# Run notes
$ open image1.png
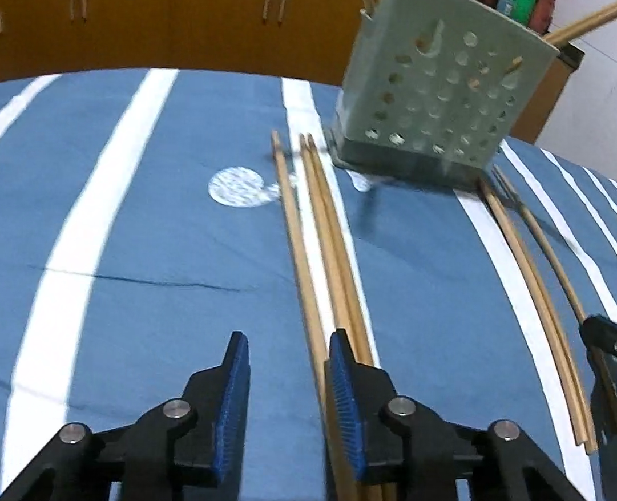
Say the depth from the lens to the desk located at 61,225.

15.6 cm

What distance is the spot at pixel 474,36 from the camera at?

16.7 cm

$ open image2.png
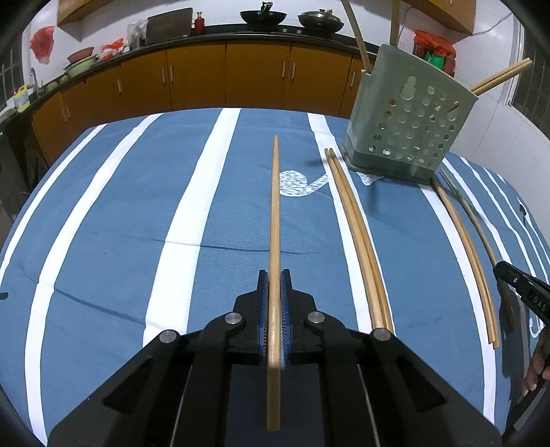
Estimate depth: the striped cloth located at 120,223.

14.5 cm

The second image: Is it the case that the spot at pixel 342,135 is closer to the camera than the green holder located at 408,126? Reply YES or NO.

NO

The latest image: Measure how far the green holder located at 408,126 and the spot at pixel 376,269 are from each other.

15.0 cm

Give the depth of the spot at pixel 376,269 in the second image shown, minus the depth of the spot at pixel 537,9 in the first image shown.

-116.4 cm

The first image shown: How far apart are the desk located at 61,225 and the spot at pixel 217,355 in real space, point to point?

11.3 cm

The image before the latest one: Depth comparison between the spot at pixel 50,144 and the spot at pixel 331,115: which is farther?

the spot at pixel 331,115

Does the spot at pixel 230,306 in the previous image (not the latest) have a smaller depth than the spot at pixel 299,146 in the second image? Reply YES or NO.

YES

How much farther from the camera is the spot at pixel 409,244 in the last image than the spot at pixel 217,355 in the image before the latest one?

2.3 cm

